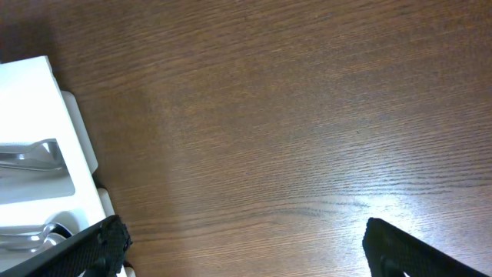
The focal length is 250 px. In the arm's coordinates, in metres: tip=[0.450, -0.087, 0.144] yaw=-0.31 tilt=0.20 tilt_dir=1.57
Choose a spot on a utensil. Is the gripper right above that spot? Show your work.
Utensil: pixel (38, 156)
Going straight down, the gripper lands at: (254, 136)
Gap right in the picture ≈ -0.225 m
Gap up in the picture ≈ -0.025 m
Picture right, in the arm's axes = (cos(yaw), sin(yaw)) = (cos(-0.31), sin(-0.31)) = (0.952, -0.305)
Picture up, in the arm's axes = (-sin(yaw), cos(yaw)) = (0.305, 0.952)
Move = gap right × picture right + gap up × picture up = -0.225 × (0.952, -0.305) + (-0.025) × (0.305, 0.952) = (-0.222, 0.045) m
Target = tip + move = (0.450, -0.087) + (-0.222, 0.045) = (0.228, -0.042) m
Distance to move = √((-0.222)² + 0.045²) = 0.227 m
Lined up (within 0.02 m)? 0.227 ≥ 0.02, so no
